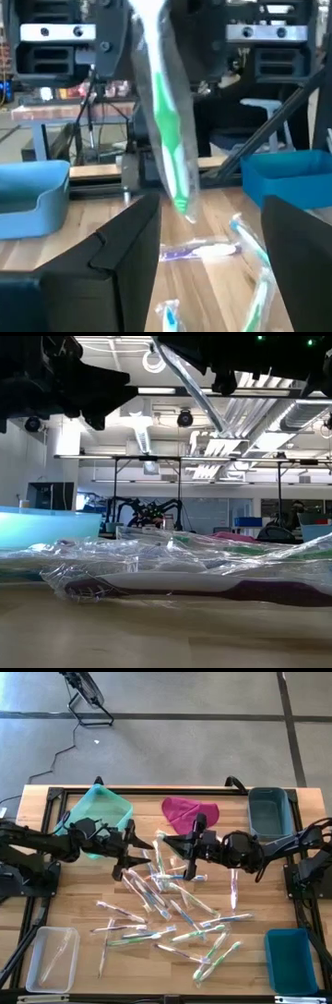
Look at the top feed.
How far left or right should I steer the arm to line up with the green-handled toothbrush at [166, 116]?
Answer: Left 1.9 centimeters
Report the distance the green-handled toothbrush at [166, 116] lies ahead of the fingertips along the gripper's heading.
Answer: 5.2 centimeters
